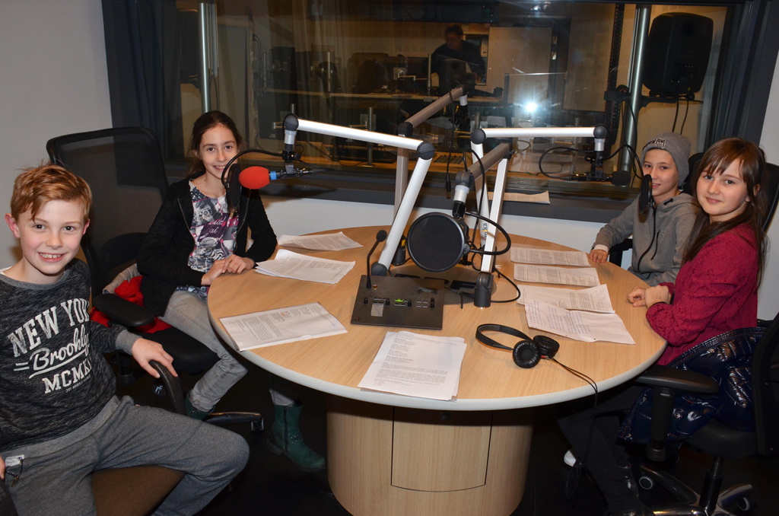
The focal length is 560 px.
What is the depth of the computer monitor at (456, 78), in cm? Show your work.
Endpoints: (438, 75), (476, 75)
Real size: about 19.5 cm
Apparent size = 476 - 438 = 38 px
Distance from the camera = focal length * real size / apparent size = 560 * 19.5 / 38 = 287.4 cm
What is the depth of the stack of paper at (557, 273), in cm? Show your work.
Endpoints: (514, 273), (598, 277)
Real size: about 27.6 cm
Apparent size = sqrt((598 - 514)^2 + (277 - 273)^2) = 84 px
Distance from the camera = focal length * real size / apparent size = 560 * 27.6 / 84 = 184.0 cm
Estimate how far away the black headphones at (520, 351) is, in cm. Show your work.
Endpoints: (476, 333), (555, 354)
Real size: about 18.3 cm
Apparent size = sqrt((555 - 476)^2 + (354 - 333)^2) = 82 px
Distance from the camera = focal length * real size / apparent size = 560 * 18.3 / 82 = 125.0 cm
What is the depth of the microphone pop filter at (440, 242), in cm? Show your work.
Endpoints: (406, 246), (467, 246)
Real size: about 13.4 cm
Apparent size = 467 - 406 = 61 px
Distance from the camera = focal length * real size / apparent size = 560 * 13.4 / 61 = 123.0 cm
